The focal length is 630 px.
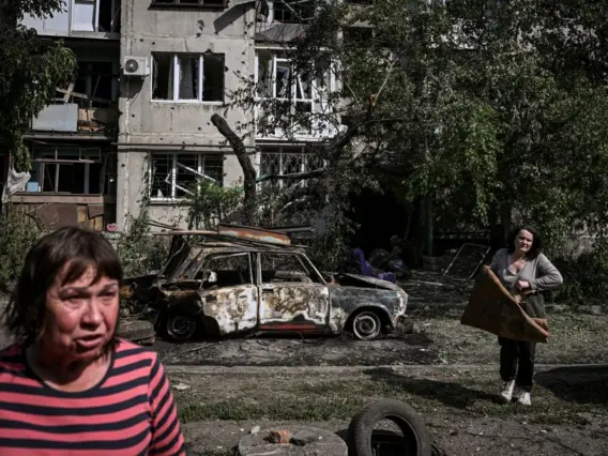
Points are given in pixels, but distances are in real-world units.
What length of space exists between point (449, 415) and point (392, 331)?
3.95 metres

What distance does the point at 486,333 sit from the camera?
1078cm

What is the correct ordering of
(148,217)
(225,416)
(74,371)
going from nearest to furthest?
(74,371) < (225,416) < (148,217)

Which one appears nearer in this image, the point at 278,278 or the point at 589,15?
the point at 278,278

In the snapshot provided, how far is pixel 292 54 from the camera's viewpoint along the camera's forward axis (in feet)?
48.1

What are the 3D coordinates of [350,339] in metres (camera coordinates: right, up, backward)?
(0.73, -1.76, -9.90)

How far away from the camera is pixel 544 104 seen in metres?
12.2

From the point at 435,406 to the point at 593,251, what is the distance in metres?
8.84

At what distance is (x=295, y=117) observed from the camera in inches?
586

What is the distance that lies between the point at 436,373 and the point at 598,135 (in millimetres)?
6184

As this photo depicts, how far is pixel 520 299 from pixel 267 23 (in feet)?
62.9

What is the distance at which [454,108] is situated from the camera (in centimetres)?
1202

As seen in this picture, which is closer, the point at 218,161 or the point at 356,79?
the point at 356,79

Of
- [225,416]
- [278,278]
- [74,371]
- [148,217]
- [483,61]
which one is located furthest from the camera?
[148,217]

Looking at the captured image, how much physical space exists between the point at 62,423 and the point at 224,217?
17.5 meters

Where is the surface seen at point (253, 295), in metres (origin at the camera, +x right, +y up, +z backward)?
(-0.76, -1.02, -9.46)

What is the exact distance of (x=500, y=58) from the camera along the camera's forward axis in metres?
13.0

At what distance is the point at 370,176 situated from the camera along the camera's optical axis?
14.5m

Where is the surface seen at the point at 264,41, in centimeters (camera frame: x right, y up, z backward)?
(-142, 681, -2293)

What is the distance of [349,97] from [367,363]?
26.1 feet

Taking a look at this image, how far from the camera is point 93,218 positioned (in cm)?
2257

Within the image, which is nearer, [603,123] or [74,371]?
[74,371]

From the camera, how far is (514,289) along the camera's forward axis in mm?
6451
